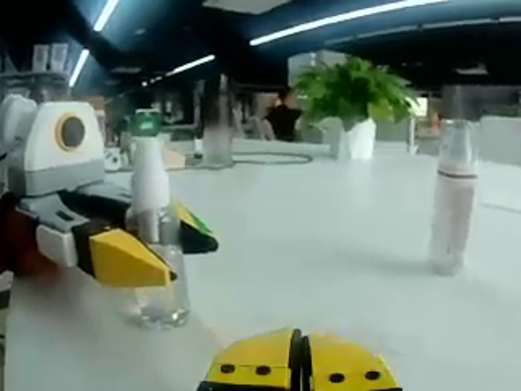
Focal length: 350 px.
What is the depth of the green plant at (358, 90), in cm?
102.3
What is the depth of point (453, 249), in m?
0.253
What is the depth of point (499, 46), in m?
4.766
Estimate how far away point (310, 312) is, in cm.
20.8
